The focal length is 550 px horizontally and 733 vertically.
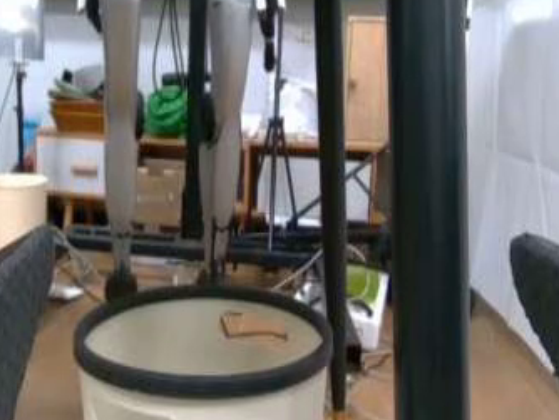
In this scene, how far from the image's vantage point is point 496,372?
156.2cm

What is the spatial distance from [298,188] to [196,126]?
76.8cm

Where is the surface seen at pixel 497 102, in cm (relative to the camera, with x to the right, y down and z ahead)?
(70.7, -26.1, 184.9)

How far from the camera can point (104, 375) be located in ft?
1.265

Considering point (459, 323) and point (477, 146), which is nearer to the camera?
point (459, 323)

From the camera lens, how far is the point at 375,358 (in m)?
1.596

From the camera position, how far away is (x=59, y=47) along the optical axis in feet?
8.442

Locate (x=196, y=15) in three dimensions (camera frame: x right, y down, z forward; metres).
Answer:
(-0.283, -0.495, 1.840)

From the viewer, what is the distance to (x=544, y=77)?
1.523m

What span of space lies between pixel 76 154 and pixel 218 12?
3.272ft

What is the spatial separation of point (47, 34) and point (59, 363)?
157.6 centimetres

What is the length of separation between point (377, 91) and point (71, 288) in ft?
4.340

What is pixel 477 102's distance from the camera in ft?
6.641

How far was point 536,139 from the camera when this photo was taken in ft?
5.149

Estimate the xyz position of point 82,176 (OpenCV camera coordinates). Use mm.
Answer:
(-875, -114, 2349)

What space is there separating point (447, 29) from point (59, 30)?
257.1 cm

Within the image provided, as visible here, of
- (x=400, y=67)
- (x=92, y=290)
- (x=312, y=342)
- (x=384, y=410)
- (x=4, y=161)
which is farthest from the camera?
(x=4, y=161)

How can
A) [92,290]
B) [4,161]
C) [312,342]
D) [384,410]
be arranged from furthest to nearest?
1. [4,161]
2. [92,290]
3. [384,410]
4. [312,342]

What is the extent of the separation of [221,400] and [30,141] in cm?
256.7

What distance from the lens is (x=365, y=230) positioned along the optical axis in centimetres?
236.2

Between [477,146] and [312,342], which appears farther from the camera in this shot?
[477,146]

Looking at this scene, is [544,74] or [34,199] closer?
[544,74]

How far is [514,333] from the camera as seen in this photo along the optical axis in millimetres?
1833
